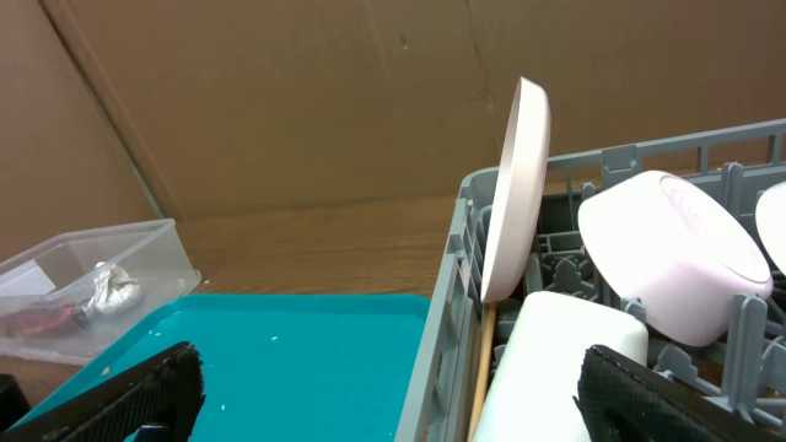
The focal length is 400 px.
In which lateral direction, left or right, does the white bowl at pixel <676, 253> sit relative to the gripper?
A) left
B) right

B) right

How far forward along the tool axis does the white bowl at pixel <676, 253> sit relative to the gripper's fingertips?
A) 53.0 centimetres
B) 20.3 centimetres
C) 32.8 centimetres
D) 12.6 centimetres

D) 12.6 centimetres

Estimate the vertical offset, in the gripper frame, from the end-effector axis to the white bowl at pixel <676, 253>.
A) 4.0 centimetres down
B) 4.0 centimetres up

A) 4.0 centimetres down

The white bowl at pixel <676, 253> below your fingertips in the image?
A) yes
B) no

B) no

